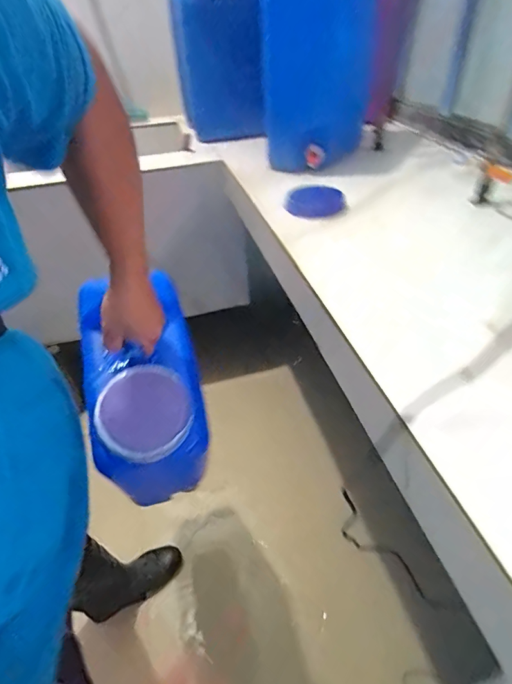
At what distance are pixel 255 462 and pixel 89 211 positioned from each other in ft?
4.358

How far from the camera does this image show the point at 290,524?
1474 mm

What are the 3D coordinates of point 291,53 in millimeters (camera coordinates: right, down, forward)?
(82, -678, 923)

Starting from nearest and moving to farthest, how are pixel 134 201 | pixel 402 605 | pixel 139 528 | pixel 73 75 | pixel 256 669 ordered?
pixel 73 75 → pixel 134 201 → pixel 402 605 → pixel 256 669 → pixel 139 528

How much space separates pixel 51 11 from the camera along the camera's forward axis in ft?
1.116

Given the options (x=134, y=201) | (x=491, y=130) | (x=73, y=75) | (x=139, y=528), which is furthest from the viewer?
(x=139, y=528)

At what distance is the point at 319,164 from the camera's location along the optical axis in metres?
0.986

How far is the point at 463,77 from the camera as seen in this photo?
113.1 cm

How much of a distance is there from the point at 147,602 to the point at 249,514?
0.544 metres

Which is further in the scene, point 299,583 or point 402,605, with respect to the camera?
point 299,583

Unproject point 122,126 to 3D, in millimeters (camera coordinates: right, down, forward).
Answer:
(-148, -238, 434)

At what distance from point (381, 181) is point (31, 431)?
900 mm

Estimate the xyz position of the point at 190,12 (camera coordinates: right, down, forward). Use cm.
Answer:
(-17.6, -88.9, 106.1)

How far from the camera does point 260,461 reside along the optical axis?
1607 mm

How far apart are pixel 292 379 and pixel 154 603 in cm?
85.1

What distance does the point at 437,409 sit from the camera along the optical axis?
0.425m

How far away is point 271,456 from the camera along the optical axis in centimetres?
159.5

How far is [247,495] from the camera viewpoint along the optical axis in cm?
156.9

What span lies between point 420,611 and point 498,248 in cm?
99.9

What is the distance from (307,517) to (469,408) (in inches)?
47.23

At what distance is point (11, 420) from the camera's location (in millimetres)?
388

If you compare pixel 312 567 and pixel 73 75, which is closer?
pixel 73 75
